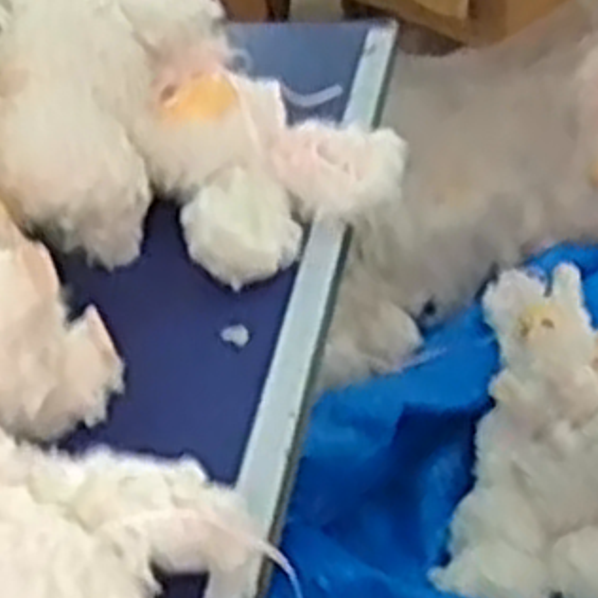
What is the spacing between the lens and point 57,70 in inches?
29.44

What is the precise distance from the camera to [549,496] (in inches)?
47.55

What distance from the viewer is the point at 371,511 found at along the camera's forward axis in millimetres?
1330

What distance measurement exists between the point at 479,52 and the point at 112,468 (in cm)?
97.7

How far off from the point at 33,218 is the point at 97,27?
0.418 ft

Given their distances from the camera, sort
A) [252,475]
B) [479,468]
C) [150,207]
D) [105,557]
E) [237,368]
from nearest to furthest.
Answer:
[105,557] < [252,475] < [237,368] < [150,207] < [479,468]

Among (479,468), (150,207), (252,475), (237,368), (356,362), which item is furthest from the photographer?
(356,362)

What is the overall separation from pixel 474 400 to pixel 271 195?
0.607 metres

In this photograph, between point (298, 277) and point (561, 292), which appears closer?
point (298, 277)

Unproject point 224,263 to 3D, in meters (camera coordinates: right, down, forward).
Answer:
(-0.038, -0.018, 0.715)

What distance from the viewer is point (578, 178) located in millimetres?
1469

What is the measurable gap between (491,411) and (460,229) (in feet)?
0.916

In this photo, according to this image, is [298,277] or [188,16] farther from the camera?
[188,16]

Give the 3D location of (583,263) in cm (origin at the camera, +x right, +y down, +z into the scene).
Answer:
(30.4, -3.7, 146.1)

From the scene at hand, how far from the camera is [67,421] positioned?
0.644 metres

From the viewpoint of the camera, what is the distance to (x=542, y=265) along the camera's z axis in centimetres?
145.0

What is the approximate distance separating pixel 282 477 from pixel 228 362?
9.0 cm

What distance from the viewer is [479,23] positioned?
4.760ft

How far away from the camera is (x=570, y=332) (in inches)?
51.90

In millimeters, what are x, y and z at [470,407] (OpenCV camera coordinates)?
(162, 103, 1313)

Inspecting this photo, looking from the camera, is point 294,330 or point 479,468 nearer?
point 294,330

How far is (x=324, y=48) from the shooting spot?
3.145ft

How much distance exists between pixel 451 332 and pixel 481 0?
0.351 m
